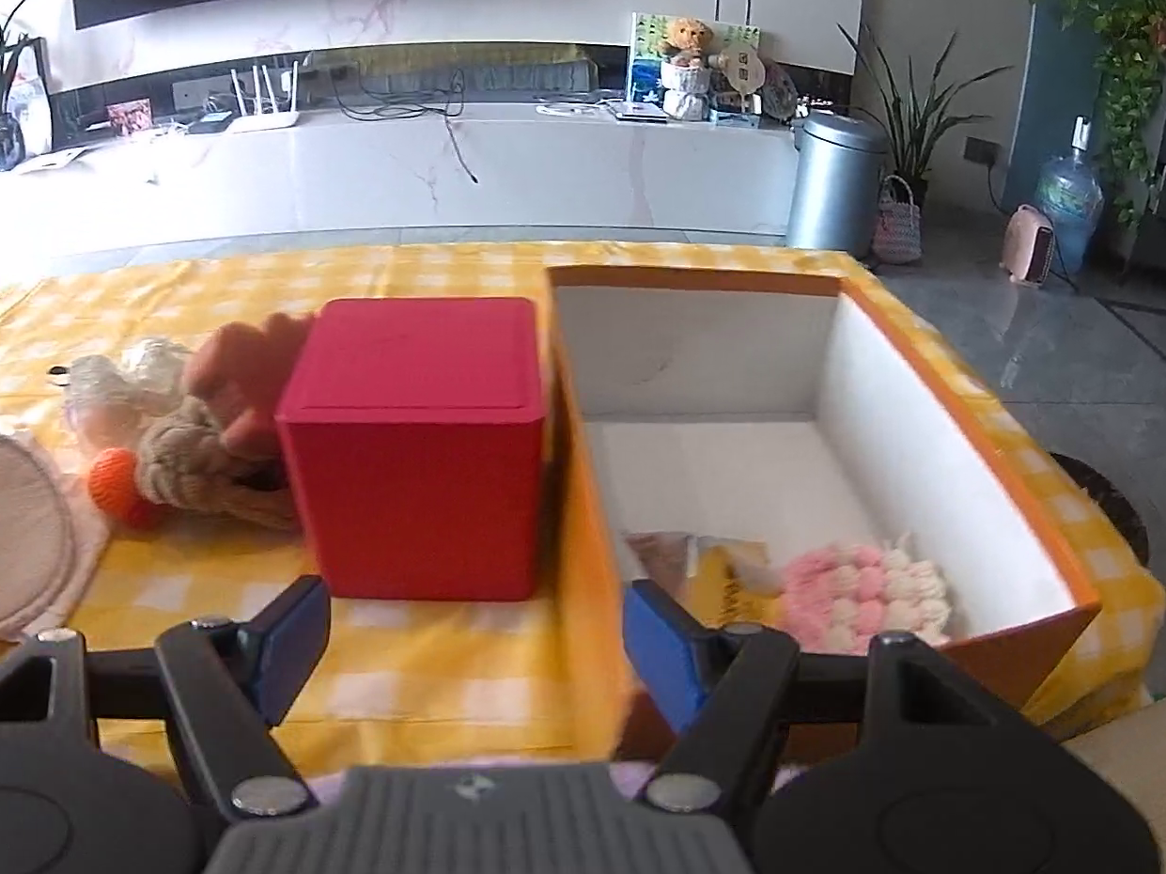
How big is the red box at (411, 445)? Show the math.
True size ≈ 15.8 cm
Edges: (411, 299), (411, 599)
Apparent size = 599 - 299 = 300 px
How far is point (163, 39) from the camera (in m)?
1.739
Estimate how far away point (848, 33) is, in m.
1.706
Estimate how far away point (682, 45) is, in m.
1.706
